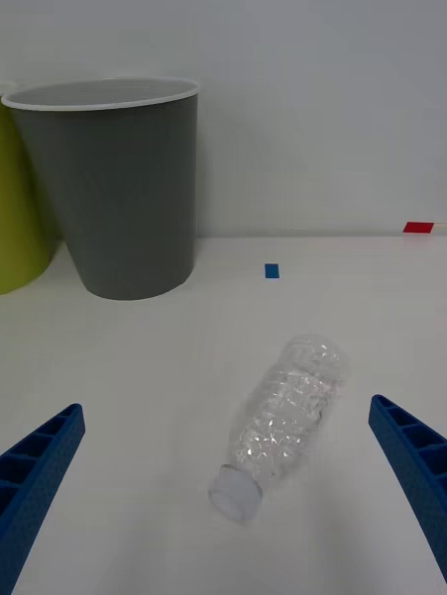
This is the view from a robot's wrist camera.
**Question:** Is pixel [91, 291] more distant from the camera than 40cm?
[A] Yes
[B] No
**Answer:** A

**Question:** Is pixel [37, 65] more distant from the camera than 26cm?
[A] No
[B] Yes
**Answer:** B

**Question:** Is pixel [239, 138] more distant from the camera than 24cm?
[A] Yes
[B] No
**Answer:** A

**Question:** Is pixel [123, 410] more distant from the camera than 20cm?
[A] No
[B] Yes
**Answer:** B

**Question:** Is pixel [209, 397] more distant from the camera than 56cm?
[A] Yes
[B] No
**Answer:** B

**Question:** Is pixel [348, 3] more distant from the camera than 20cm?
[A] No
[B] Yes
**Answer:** B

